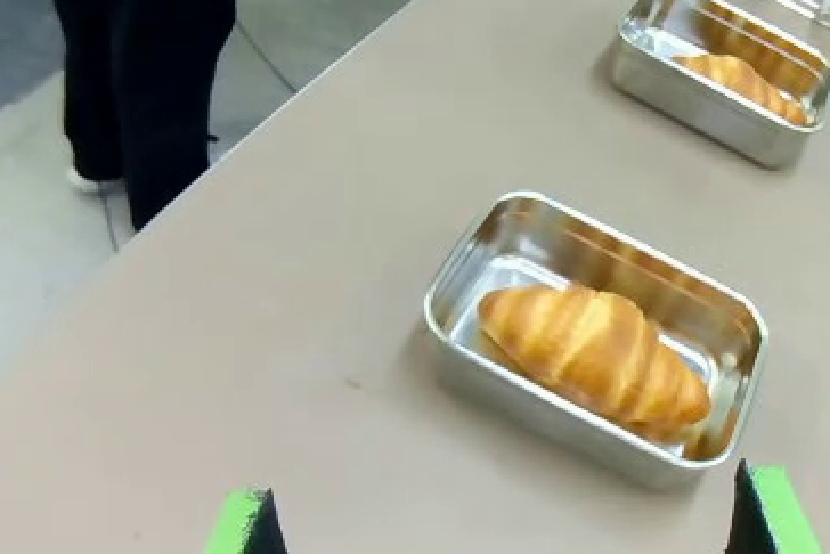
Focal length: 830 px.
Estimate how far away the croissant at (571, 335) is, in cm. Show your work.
Actual size: about 14.3 cm
Opposite edges: (489, 294), (707, 404)
Size in the image = sqrt((707 - 489)^2 + (404 - 294)^2) = 244 px
Distance = focal length * actual size / size in the image = 830 * 14.3 / 244 = 48.6 cm
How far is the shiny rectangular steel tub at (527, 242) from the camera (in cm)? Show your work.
Actual size: about 18.8 cm
Opposite edges: (444, 264), (746, 415)
Size in the image = sqrt((746 - 444)^2 + (415 - 264)^2) = 338 px
Distance = focal length * actual size / size in the image = 830 * 18.8 / 338 = 46.2 cm
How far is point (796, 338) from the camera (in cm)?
54.4
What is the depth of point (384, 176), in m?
0.557
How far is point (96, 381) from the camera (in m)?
0.423
